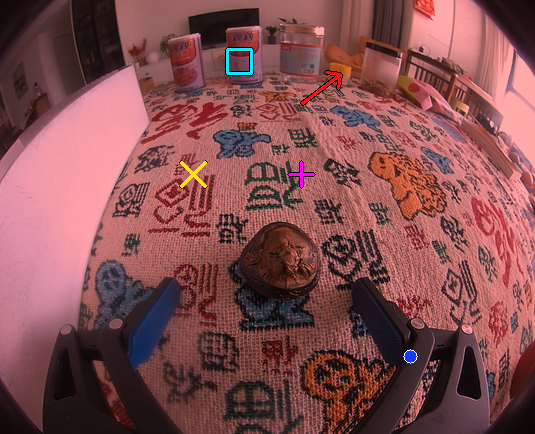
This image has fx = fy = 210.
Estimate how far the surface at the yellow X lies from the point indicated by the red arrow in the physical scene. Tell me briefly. Roughly 0.368 m in a straight line.
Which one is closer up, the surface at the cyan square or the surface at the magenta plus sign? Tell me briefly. Going with the surface at the magenta plus sign.
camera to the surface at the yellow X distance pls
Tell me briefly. Roughly 0.172 m from the viewpoint.
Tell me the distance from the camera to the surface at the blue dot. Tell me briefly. 0.046 m or so.
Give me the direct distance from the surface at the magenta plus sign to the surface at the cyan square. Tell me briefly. About 0.285 m.
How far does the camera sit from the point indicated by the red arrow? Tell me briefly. Roughly 0.321 m.
